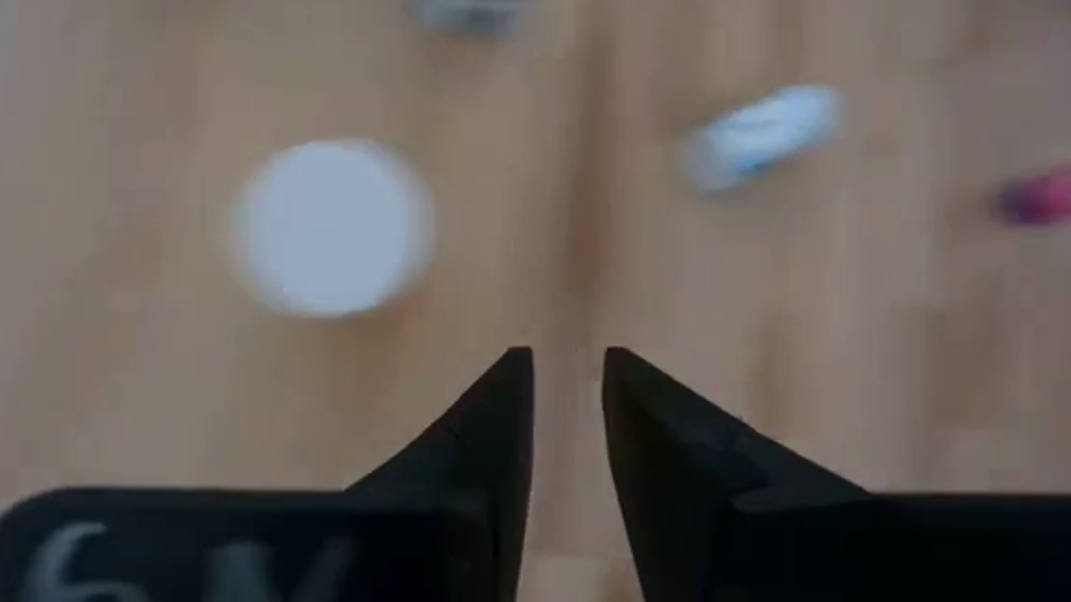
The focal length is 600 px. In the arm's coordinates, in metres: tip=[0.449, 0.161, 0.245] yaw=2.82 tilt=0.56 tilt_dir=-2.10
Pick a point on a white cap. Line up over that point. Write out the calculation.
White cap: pixel (779, 126)
Where the gripper would land: (488, 393)
Offset right in the picture ≈ 0.168 m
Offset up in the picture ≈ 0.154 m
Picture right, in the arm's axes = (cos(yaw), sin(yaw)) = (cos(2.82), sin(2.82)) = (-0.949, 0.316)
Picture up, in the arm's axes = (-sin(yaw), cos(yaw)) = (-0.316, -0.949)
Move = offset right · picture right + offset up · picture up = 0.168 · (-0.949, 0.316) + 0.154 · (-0.316, -0.949) = (-0.208, -0.093) m
Goal = tip + move = (0.449, 0.161) + (-0.208, -0.093) = (0.241, 0.068) m
Distance to move = √((-0.208)² + (-0.093)²) = 0.228 m
Lined up to begin with (within 0.02 m)? 0.228 ≥ 0.02, so no
